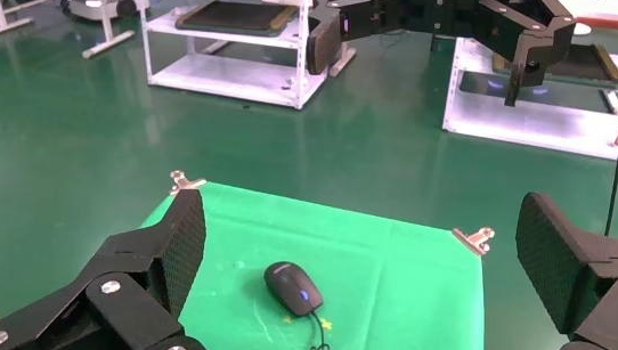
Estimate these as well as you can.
**I'm trying to figure out how much farther back the point at 131,243 is than the point at 15,332. Any idea?
a) 31 mm b) 46 mm**
a

**Guess how far the point at 183,218 is from the lens.
a) 140 mm b) 65 mm**
a

**Looking at this photo, what's the depth of the point at 137,242?
a) 71 mm b) 128 mm**
b

